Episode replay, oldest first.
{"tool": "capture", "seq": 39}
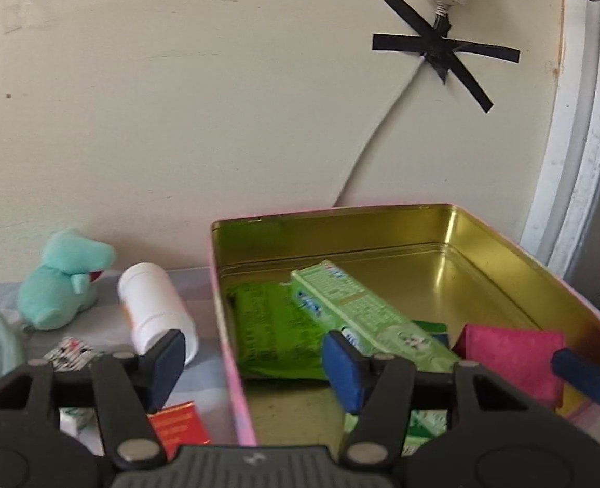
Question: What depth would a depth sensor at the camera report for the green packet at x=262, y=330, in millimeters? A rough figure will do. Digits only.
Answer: 301

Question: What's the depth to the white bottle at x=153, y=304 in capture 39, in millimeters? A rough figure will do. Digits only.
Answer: 289

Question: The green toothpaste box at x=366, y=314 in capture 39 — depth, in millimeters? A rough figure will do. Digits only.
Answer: 279

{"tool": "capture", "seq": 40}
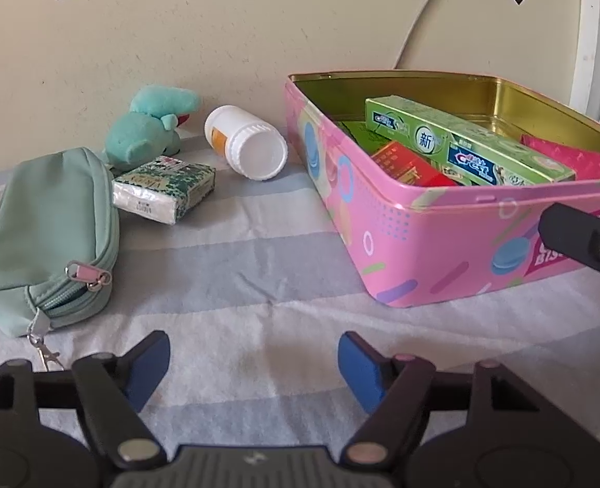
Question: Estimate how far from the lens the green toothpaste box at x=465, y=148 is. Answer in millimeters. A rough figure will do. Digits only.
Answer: 263

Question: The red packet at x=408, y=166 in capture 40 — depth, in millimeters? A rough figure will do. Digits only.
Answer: 249

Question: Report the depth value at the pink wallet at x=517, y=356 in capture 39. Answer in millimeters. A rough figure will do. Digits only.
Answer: 258

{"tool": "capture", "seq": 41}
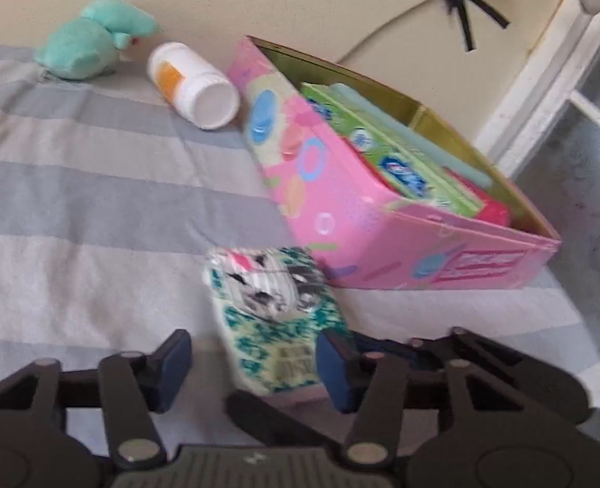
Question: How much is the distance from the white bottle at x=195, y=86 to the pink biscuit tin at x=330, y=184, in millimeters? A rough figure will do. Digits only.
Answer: 145

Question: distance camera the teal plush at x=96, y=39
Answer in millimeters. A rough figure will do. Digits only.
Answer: 269

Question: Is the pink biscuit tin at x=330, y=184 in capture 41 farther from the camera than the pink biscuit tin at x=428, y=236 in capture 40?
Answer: yes

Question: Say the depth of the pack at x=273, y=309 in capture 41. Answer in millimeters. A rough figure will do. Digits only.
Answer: 170

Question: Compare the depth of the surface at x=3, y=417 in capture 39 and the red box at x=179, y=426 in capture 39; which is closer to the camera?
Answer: surface at x=3, y=417 in capture 39

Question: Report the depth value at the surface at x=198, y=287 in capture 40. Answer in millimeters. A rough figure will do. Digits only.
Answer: 223

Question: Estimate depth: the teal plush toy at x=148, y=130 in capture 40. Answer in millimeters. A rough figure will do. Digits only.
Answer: 343

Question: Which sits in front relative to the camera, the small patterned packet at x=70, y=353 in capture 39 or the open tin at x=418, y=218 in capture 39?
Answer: small patterned packet

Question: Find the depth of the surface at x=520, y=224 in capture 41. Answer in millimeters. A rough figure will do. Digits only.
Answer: 407

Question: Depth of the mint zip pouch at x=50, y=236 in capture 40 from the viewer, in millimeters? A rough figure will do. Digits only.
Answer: 233

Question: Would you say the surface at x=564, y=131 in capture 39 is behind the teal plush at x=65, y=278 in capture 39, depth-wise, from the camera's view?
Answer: yes

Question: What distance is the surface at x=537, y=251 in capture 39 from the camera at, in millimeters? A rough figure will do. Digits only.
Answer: 573

